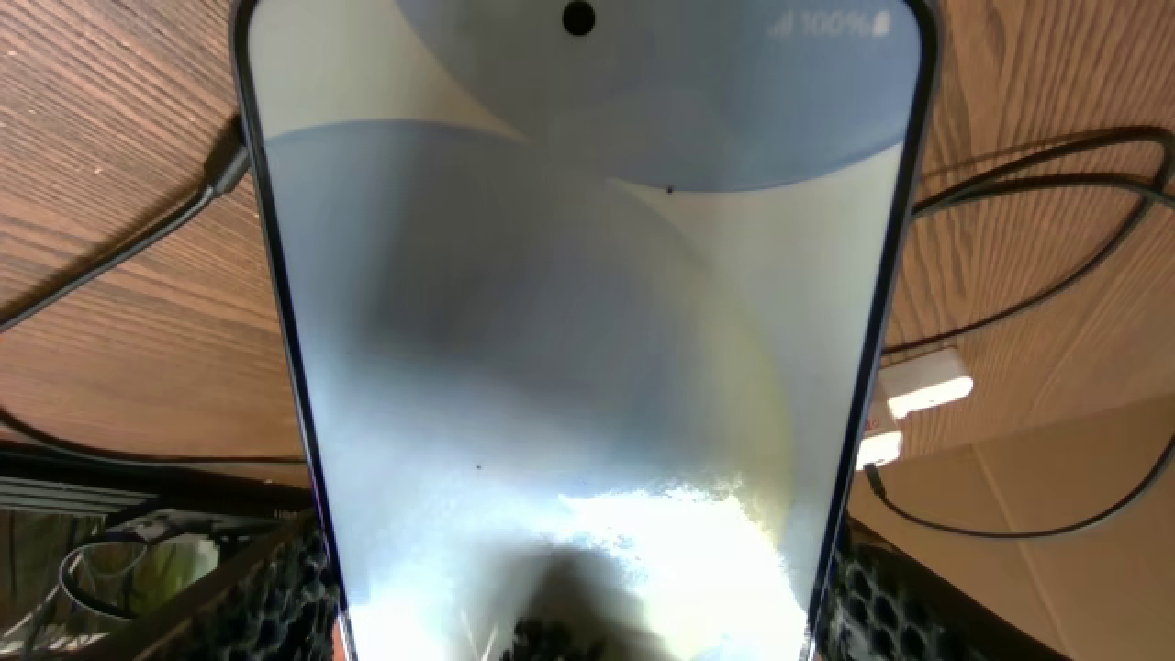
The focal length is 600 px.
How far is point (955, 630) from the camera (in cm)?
6.0
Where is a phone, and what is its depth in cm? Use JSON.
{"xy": [584, 184], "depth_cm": 6.8}
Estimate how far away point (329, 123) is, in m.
0.067
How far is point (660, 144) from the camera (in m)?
0.066
